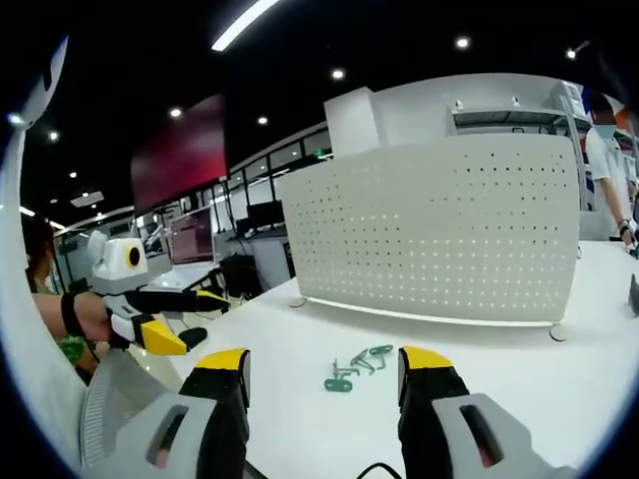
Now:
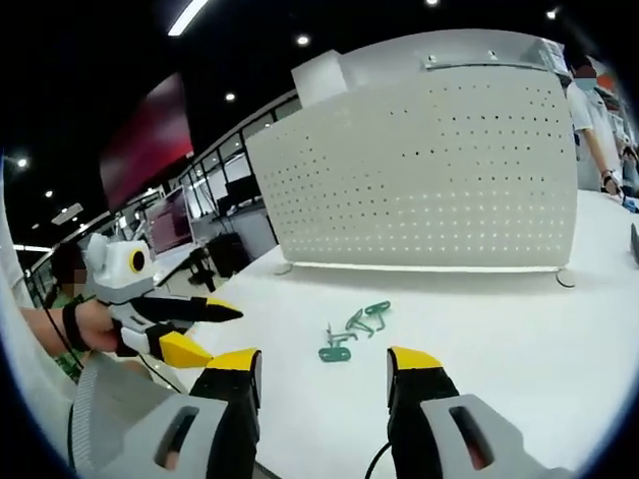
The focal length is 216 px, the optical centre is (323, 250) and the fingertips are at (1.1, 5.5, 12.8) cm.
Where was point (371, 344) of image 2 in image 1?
[371, 380]
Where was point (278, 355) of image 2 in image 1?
[283, 381]
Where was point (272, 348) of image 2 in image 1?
[276, 373]
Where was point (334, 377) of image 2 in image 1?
[335, 407]
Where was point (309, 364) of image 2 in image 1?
[313, 393]
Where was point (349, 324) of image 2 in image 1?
[353, 361]
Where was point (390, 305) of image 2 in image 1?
[392, 348]
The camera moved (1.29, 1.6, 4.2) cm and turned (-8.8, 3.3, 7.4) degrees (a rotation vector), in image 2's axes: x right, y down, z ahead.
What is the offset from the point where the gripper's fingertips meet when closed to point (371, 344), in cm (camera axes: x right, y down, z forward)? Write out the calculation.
Same point in image 1: (371, 380)
Lens distortion: too large to triangulate
Depth ≈ 28.3 cm
Right of the camera ≈ 6.8 cm
Down from the camera ≈ 13.4 cm
From the fingertips = (right, down, depth) - fingertips = (6.8, 13.4, 28.3) - (1.1, 5.5, 12.8) = (5.7, 7.9, 15.5) cm
Would closing now pinch that exact spot? no
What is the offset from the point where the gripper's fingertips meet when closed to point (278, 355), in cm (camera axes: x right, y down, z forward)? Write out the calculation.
Same point in image 1: (283, 381)
Lens distortion: too large to triangulate
Depth ≈ 30.8 cm
Right of the camera ≈ -7.2 cm
Down from the camera ≈ 16.6 cm
From the fingertips = (right, down, depth) - fingertips = (-7.2, 16.6, 30.8) - (1.1, 5.5, 12.8) = (-8.3, 11.1, 18.0) cm
Would closing now pinch that exact spot? no
